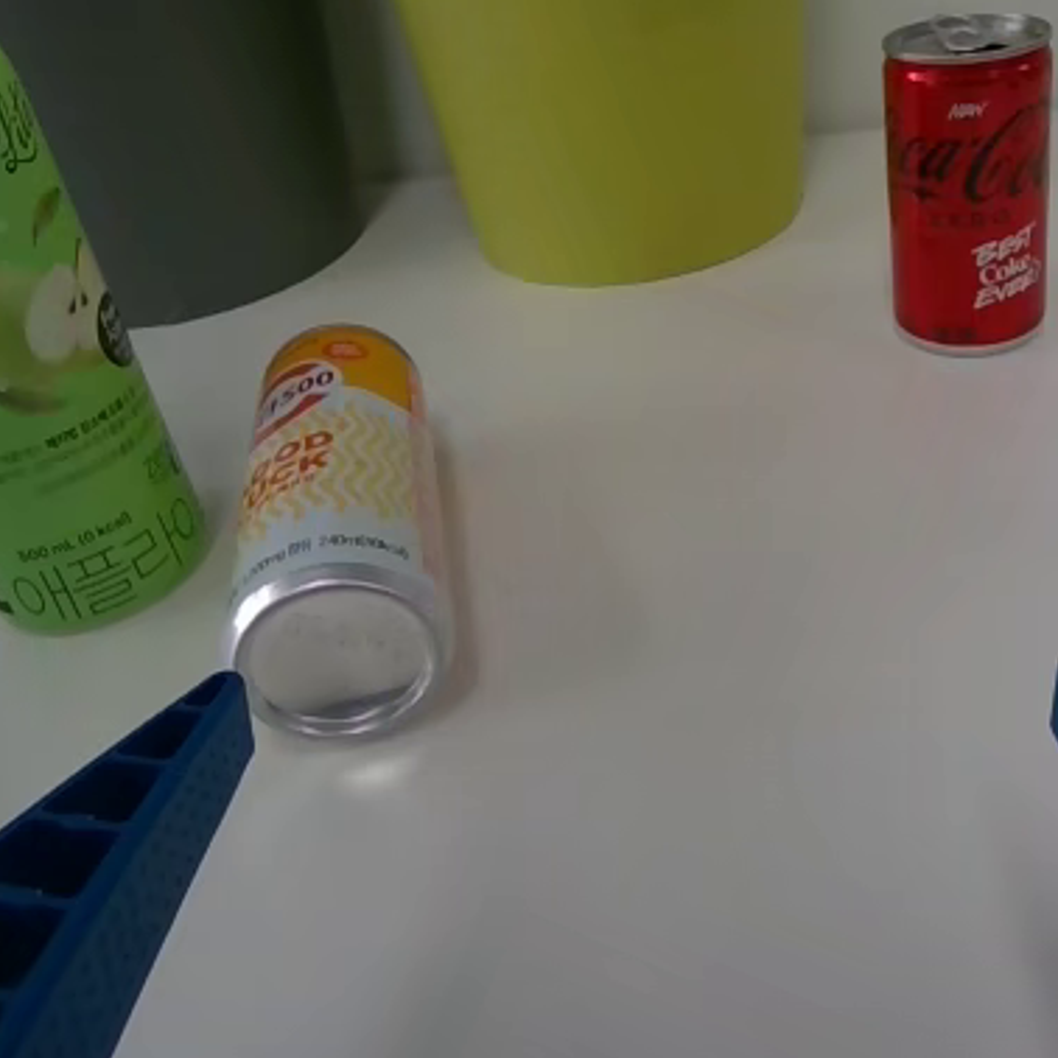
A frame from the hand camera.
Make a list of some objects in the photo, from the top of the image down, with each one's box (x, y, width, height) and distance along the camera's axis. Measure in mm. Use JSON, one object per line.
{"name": "red soda can", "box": [884, 14, 168, 341], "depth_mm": 331}
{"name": "orange and white can", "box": [224, 325, 229, 408], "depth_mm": 246}

